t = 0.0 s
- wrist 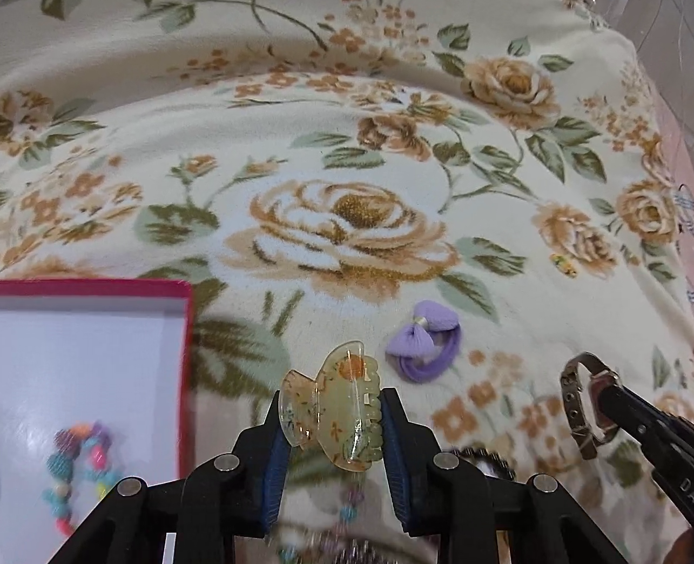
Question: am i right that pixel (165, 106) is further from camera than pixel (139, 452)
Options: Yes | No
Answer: Yes

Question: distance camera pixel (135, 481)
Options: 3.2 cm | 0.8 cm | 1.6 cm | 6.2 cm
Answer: 6.2 cm

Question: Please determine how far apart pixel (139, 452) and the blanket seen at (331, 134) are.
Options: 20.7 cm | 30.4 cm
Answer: 30.4 cm

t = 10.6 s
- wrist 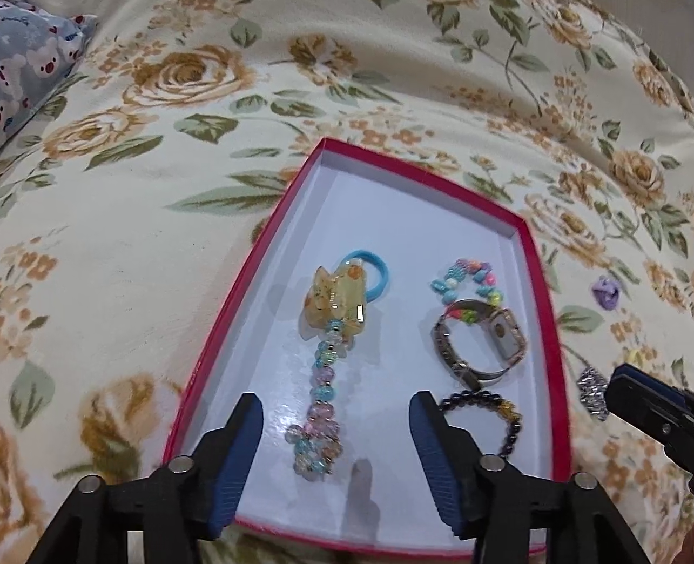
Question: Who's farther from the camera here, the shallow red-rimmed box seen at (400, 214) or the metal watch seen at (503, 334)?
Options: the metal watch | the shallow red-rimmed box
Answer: the shallow red-rimmed box

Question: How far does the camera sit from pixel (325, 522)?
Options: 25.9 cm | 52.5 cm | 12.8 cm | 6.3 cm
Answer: 12.8 cm

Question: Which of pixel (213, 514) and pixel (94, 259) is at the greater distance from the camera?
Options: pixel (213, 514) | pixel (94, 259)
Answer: pixel (94, 259)

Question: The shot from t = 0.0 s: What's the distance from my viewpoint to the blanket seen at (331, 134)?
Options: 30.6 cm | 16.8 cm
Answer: 30.6 cm

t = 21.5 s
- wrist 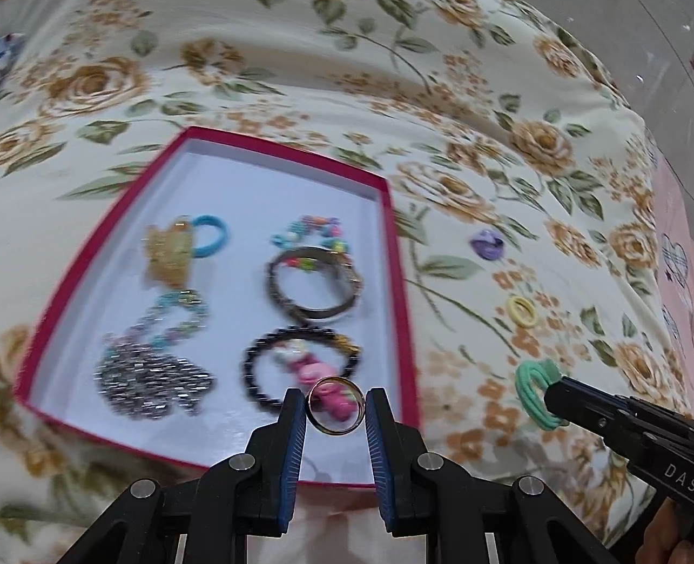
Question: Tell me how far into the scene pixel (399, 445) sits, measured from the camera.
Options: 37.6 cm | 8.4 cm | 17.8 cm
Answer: 8.4 cm

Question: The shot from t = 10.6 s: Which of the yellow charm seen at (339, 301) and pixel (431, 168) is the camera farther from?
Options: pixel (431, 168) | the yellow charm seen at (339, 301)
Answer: pixel (431, 168)

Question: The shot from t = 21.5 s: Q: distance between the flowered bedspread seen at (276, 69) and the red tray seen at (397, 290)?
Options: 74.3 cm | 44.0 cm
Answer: 44.0 cm

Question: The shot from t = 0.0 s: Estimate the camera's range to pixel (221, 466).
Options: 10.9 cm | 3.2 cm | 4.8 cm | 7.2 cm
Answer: 7.2 cm

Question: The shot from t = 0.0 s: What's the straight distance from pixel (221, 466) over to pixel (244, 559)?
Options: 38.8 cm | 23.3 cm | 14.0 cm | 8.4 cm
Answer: 8.4 cm

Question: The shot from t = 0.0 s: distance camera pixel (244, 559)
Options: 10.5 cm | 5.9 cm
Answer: 10.5 cm

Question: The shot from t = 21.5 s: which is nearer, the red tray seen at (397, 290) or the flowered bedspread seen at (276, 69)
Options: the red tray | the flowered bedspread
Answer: the red tray

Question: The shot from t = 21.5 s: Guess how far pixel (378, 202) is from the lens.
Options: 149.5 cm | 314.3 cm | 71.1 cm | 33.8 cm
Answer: 33.8 cm

